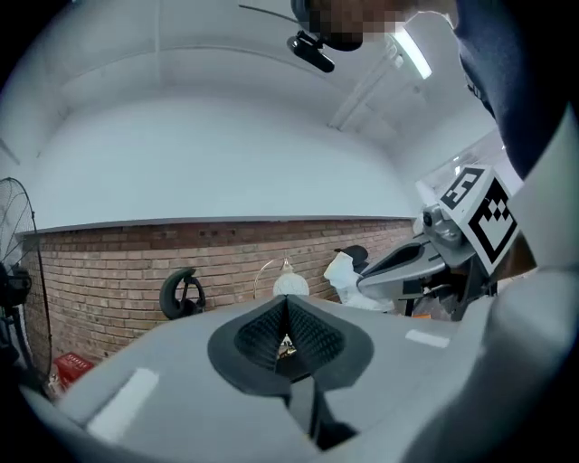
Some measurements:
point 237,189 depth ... 81.2 centimetres
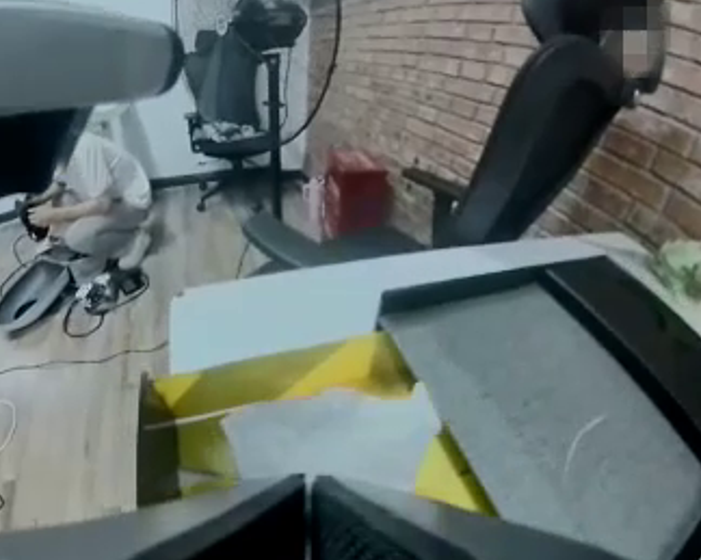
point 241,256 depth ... 165.4 centimetres
